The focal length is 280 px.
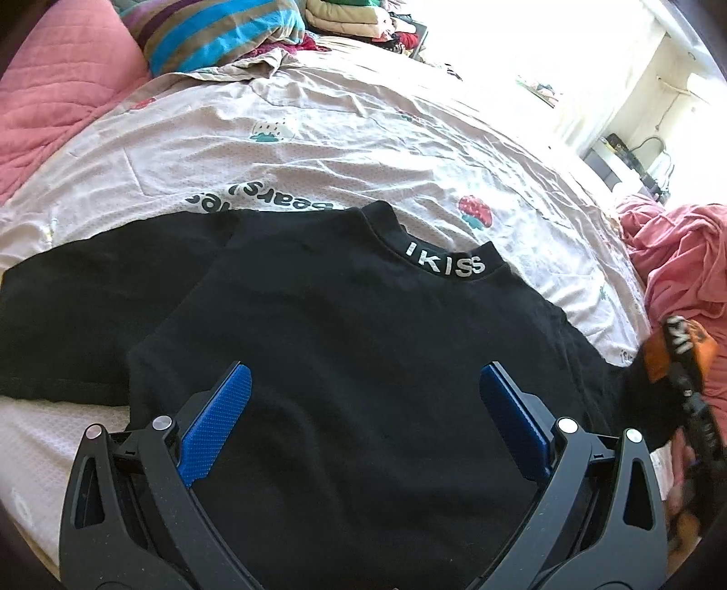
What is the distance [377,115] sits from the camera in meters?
0.41

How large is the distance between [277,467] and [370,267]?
162 millimetres

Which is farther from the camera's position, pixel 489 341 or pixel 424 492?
pixel 489 341

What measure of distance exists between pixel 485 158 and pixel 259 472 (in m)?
0.58

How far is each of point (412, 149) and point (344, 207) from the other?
20.5 cm

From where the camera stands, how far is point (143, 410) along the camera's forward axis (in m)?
0.10

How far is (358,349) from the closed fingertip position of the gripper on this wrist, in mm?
57

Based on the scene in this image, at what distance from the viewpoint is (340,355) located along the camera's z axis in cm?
18.0

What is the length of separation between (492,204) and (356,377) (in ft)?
1.11

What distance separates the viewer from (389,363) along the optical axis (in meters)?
0.19

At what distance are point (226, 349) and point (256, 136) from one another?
0.888 ft

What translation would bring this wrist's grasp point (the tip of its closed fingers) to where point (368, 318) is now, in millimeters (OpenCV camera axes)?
(4, -14, 71)

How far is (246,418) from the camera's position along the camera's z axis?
0.445 feet

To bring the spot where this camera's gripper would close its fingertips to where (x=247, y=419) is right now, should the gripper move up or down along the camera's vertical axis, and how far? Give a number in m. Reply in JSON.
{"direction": "down", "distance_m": 0.038}

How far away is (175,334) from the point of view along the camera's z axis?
142 mm

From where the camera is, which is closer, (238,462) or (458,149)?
(238,462)

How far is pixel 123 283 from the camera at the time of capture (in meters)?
0.14

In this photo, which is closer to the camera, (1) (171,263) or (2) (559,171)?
(1) (171,263)

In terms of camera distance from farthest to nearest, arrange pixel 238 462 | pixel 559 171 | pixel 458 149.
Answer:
pixel 559 171 > pixel 458 149 > pixel 238 462

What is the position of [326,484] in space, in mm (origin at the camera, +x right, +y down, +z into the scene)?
(-20, 107, 126)

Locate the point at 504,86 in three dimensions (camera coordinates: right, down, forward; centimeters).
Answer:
(130.8, -188.4, 183.1)

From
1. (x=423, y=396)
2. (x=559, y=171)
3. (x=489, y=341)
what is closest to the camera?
(x=423, y=396)

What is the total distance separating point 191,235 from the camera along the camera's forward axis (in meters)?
0.18

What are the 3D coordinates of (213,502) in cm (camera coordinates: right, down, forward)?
(-7.5, 10.7, 9.5)

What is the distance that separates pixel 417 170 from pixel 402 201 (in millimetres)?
76

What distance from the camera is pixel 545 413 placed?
0.07m

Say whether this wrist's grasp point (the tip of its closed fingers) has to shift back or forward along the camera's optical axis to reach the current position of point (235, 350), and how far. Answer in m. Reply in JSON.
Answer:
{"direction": "forward", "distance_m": 0.025}
